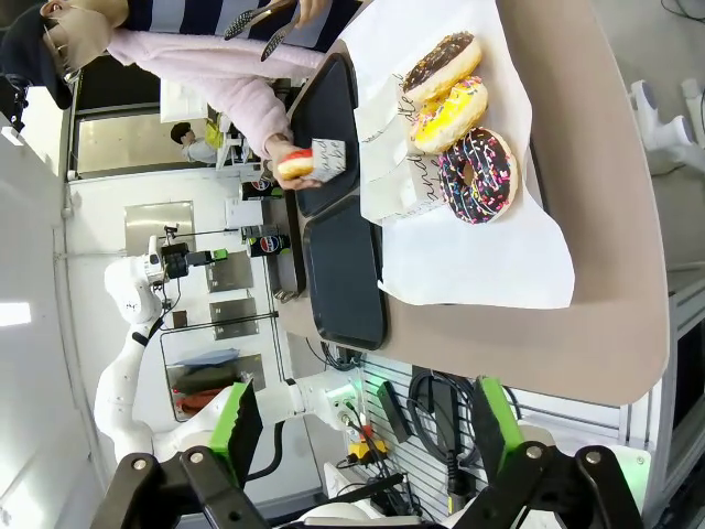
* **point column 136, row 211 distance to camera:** 105.6 inches.
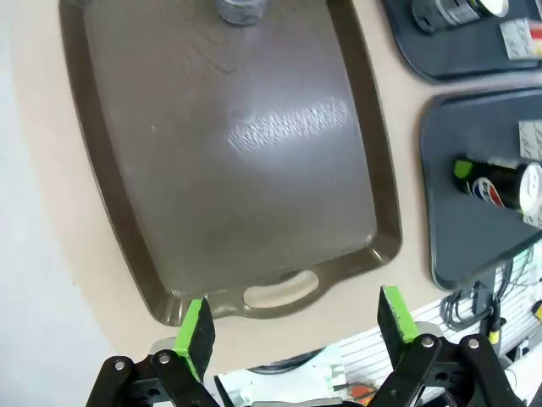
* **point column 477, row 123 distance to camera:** 12.8 inches.
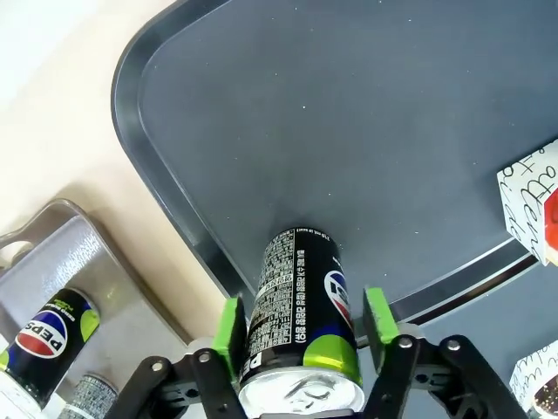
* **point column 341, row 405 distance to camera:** 4.1 inches.
